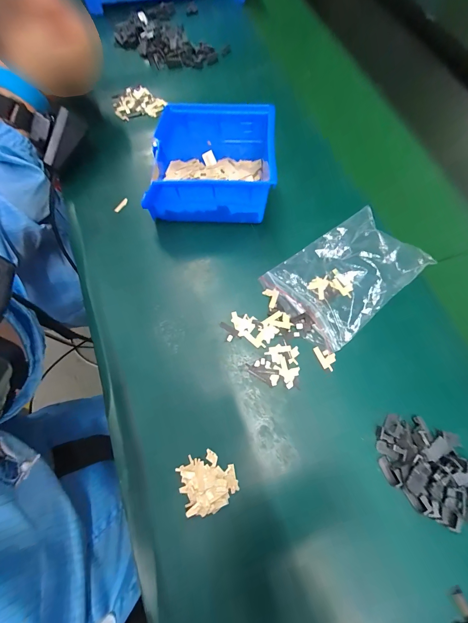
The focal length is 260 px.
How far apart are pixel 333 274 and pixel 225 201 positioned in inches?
5.56

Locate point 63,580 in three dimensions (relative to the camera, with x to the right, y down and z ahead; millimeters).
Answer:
(-132, 208, 204)

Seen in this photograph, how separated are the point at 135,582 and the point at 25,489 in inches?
5.74

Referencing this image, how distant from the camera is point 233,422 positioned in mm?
245

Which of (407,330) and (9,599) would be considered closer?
(9,599)

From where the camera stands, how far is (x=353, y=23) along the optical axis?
2.751ft

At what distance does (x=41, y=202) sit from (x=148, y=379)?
257mm

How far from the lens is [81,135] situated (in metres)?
0.327

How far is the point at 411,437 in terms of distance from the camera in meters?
0.231

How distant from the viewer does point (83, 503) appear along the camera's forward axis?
25.5 cm

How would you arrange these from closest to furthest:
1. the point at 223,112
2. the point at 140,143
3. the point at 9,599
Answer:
the point at 9,599 → the point at 223,112 → the point at 140,143

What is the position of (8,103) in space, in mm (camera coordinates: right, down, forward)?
(-243, -225, 285)

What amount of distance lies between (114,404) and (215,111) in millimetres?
319

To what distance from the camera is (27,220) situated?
0.302 metres

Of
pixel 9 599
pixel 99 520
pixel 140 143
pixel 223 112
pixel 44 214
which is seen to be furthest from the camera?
pixel 140 143

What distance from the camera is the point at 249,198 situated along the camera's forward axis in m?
0.271

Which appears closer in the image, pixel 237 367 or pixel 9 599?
pixel 9 599

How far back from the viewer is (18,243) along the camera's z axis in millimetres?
317

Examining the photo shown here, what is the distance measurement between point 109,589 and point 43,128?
469mm

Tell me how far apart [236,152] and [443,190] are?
95.5 cm

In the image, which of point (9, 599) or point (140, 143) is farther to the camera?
point (140, 143)

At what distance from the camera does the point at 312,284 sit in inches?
11.34

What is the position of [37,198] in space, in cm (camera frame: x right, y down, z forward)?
(-23.1, -13.3, 31.0)
